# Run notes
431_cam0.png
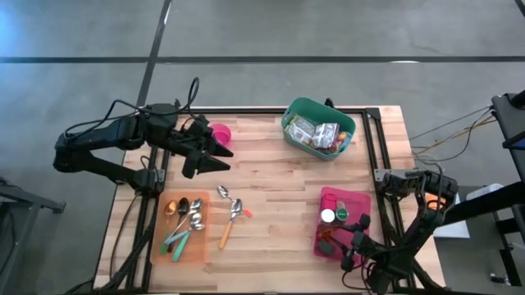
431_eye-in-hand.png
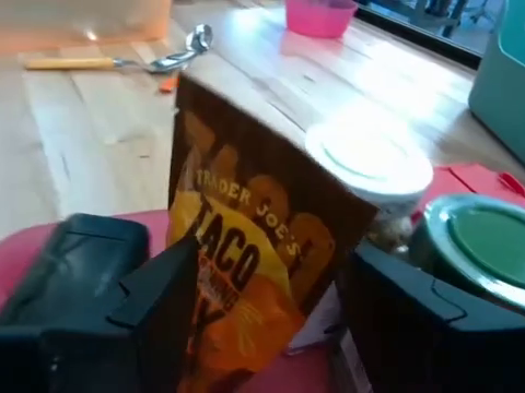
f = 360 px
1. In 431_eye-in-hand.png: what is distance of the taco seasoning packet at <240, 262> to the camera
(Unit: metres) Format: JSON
{"value_m": 0.096}
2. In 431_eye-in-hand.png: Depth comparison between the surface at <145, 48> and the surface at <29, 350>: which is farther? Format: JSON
{"value": "surface at <145, 48>"}
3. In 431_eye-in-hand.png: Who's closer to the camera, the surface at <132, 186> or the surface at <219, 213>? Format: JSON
{"value": "surface at <219, 213>"}
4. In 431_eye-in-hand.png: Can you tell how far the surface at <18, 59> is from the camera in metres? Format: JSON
{"value_m": 0.387}
